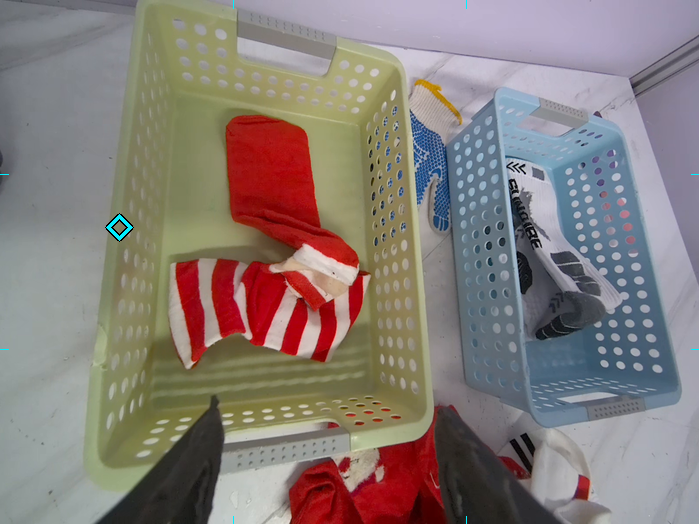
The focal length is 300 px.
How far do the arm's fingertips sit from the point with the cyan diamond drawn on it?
~16.2 cm.
